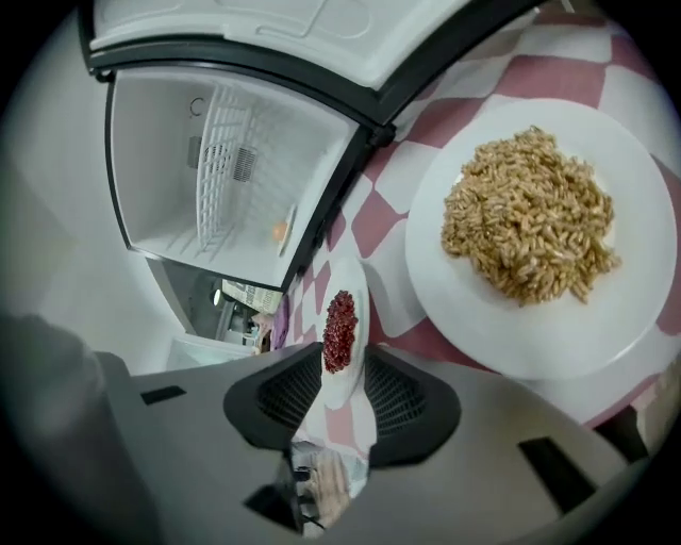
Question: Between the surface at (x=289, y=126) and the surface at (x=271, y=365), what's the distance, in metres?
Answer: 0.460 m

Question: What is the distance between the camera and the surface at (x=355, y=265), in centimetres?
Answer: 15.2 cm

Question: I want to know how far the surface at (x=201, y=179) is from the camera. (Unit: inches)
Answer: 8.6 in

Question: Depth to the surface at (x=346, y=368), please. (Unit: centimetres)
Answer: 13.4 cm

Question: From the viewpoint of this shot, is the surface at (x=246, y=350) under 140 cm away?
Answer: No

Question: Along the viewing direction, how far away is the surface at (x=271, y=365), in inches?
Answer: 2.9 in

